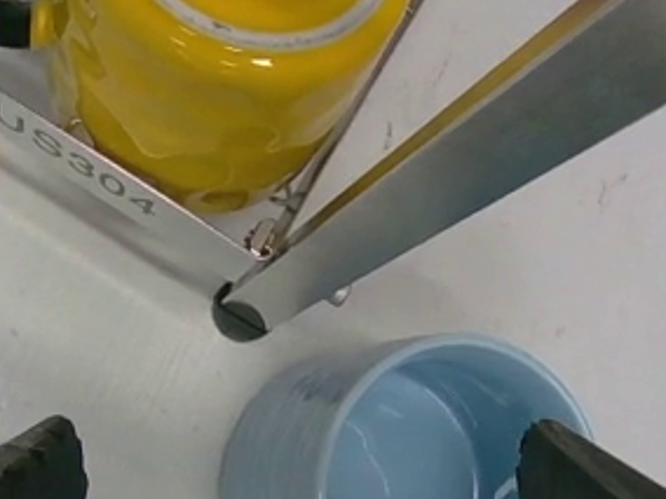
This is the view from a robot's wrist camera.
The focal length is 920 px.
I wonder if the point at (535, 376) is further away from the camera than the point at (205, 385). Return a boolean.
False
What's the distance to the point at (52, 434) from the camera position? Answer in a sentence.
The camera sees the point at (52, 434) at a depth of 13.2 centimeters.
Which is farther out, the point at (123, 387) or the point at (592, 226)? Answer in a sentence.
Of the point at (123, 387) and the point at (592, 226), the one with the larger depth is the point at (592, 226).
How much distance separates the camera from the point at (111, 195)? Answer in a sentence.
The point at (111, 195) is at a depth of 26.8 centimeters.
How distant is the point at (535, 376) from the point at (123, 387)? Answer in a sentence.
The straight-line distance between the point at (123, 387) and the point at (535, 376) is 13.8 centimeters.
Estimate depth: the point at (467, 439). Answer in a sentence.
Seen from the camera, the point at (467, 439) lies at a depth of 32.9 centimeters.
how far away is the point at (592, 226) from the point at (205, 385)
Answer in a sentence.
Taking depth into account, the point at (205, 385) and the point at (592, 226) are 18.4 centimeters apart.
